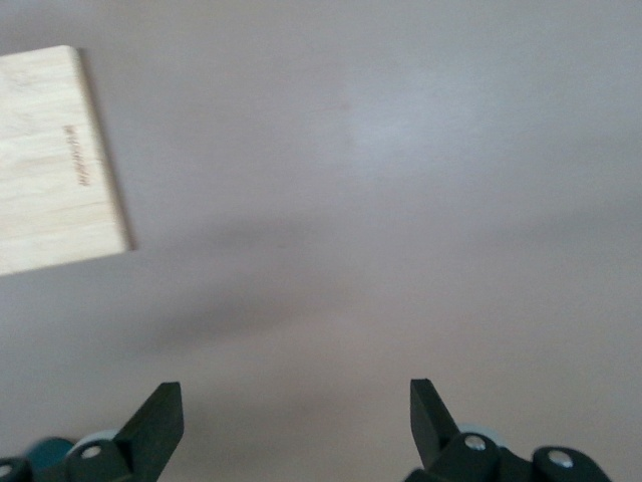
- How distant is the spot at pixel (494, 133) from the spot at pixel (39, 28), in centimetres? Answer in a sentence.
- The distance from the spot at pixel (39, 28) to the spot at pixel (494, 133) is 53.9cm.
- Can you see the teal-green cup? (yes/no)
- No
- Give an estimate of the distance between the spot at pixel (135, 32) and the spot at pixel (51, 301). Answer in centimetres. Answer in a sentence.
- Measured in 3D, the distance from the spot at pixel (135, 32) to the spot at pixel (51, 301) is 34.7cm.
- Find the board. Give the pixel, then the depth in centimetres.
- (49, 162), 44.6cm
